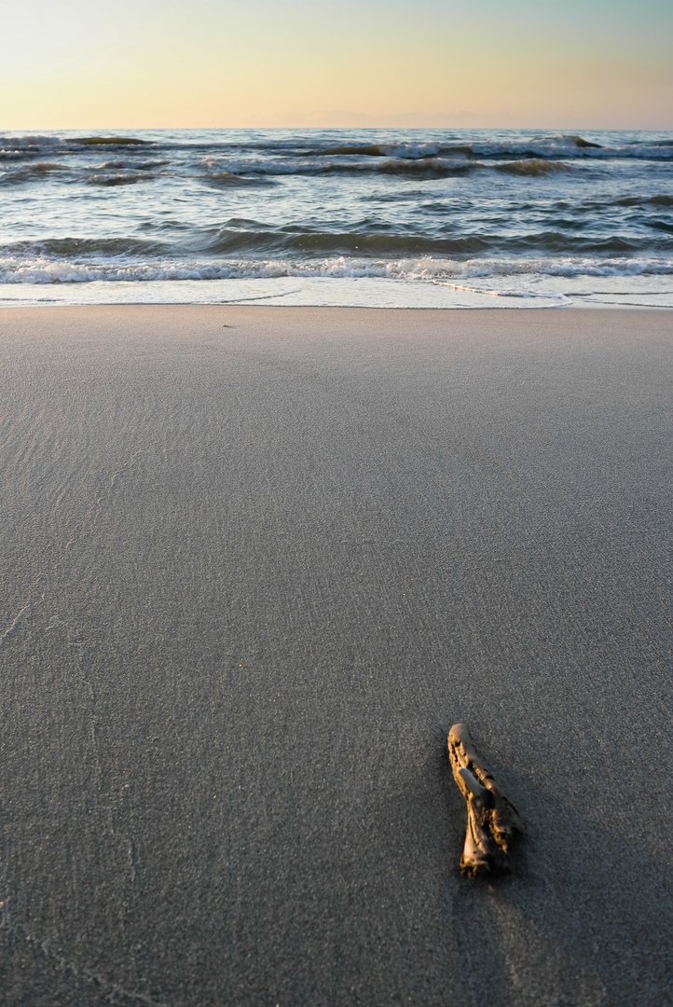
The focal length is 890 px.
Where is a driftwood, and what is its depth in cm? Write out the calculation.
Position in the image: (481, 808)
Endpoints: (460, 724), (497, 871)
Size in the image = √((497 − 460)² + (871 − 724)²) = 152 px
Real size ≈ 22.0 cm
Depth = focal length × real size / size in the image = 890 × 22.0 / 152 = 128.8 cm
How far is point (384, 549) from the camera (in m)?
1.886
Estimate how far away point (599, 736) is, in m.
1.458
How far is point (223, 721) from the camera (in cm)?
146.5
